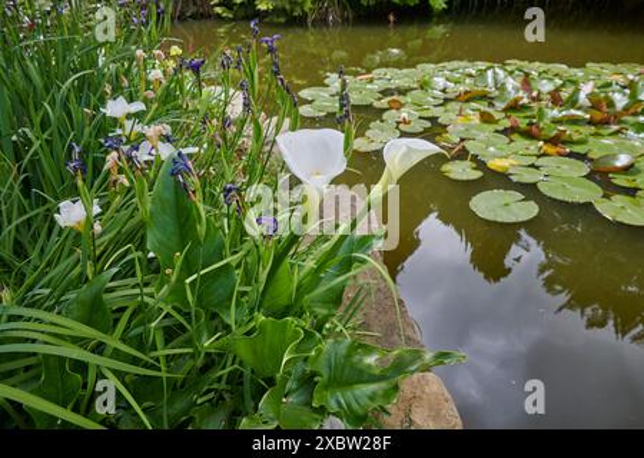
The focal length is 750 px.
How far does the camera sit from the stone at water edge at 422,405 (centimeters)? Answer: I'd estimate 139.4 cm.
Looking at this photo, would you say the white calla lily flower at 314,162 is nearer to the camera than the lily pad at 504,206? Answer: Yes.
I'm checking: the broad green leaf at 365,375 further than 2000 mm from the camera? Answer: No.
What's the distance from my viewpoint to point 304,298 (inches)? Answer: I'd say 48.1 in.
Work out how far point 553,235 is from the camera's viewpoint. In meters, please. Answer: About 2.295 m from the camera.
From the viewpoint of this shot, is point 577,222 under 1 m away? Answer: No.
